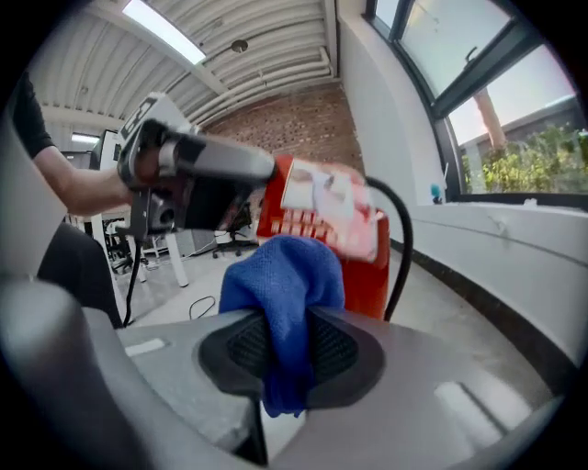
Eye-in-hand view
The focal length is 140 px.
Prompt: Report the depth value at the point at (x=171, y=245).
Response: about 81.9 cm

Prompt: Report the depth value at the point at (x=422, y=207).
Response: about 63.7 cm

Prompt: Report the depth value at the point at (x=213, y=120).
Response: about 202.7 cm

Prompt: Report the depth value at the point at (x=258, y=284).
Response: about 8.9 cm

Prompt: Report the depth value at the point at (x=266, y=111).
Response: about 182.3 cm

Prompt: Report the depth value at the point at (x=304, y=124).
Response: about 175.3 cm

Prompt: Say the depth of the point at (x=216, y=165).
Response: about 8.6 cm

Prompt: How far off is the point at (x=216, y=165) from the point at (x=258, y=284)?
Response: about 8.9 cm

